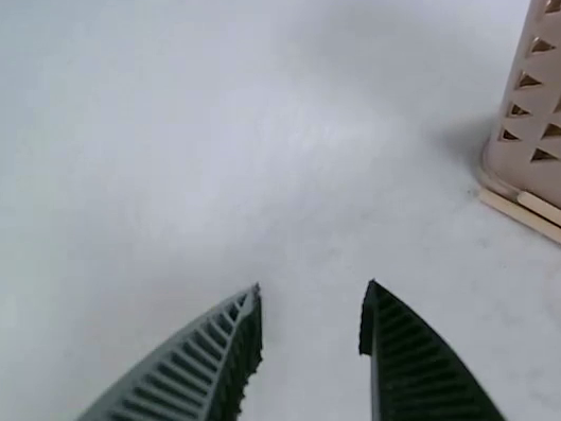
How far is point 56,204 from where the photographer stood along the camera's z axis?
0.923ft

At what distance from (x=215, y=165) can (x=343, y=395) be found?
5.39 inches

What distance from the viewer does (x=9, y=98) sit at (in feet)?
1.103

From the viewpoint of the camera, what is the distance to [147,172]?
10.77 inches

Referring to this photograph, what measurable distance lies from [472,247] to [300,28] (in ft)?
0.567

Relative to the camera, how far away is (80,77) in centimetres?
32.9

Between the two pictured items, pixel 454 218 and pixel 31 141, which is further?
pixel 31 141

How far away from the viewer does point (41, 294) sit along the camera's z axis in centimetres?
25.5

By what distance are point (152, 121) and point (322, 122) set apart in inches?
4.13

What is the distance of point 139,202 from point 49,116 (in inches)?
4.19

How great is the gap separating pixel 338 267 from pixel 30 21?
0.317 meters

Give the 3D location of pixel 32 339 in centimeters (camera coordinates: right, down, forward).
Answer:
(-12.4, 6.5, 24.3)

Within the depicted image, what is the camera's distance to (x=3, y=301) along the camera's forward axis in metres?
0.259

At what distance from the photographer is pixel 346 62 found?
0.280 m

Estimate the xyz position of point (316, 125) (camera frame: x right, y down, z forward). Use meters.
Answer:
(0.020, -0.047, 0.264)

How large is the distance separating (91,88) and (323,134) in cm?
16.5

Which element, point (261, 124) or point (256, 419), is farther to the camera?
point (261, 124)

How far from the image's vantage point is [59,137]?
30.6cm

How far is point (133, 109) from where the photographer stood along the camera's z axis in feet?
0.992

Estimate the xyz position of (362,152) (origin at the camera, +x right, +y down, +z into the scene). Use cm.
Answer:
(4.2, -3.0, 24.8)
